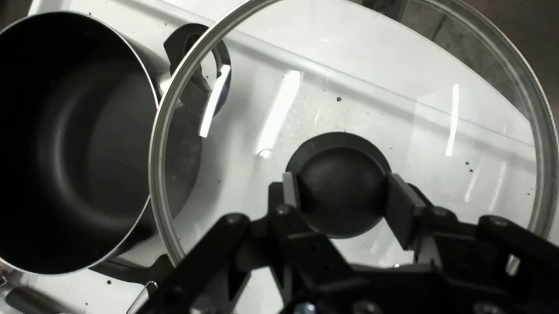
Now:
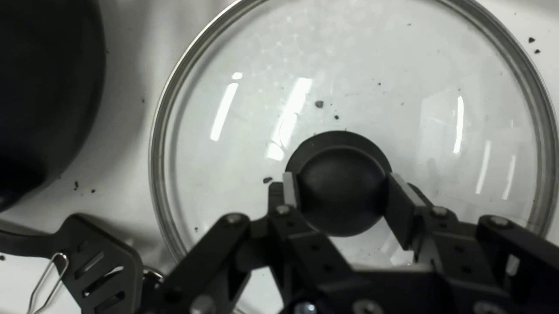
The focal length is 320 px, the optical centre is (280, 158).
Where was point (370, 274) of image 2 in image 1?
on the gripper
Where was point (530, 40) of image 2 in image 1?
[466, 164]
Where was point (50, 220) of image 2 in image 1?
[147, 258]
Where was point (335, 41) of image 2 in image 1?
hidden
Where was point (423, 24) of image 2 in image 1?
[400, 149]
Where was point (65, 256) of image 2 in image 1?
[156, 283]
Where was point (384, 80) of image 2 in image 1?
hidden
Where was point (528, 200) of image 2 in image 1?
hidden
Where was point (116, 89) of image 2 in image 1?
[204, 174]
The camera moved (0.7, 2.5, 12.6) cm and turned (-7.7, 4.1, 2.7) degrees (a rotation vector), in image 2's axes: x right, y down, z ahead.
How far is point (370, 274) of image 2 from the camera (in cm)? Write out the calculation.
Same point in image 1: it moves with the camera, so can't triangulate
Estimated depth ≈ 9.5 cm
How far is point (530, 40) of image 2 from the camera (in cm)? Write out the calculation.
Same point in image 1: (466, 164)
Lens distortion: small
Without the rotation = (466, 164) rotated by (7.7, -4.1, -2.7) degrees = (437, 113)
Parallax in x = 437 − 530 = -93 px
Pixels from centre = 437 − 280 = 157 px
Depth = (focal length × move right − pixels from centre × move ahead) / parallax = (320 × 0.7 − 157 × 12.6) / (-93) = (224 − 1978.2) / (-93) = -1754.2 / (-93) = 18.9 cm
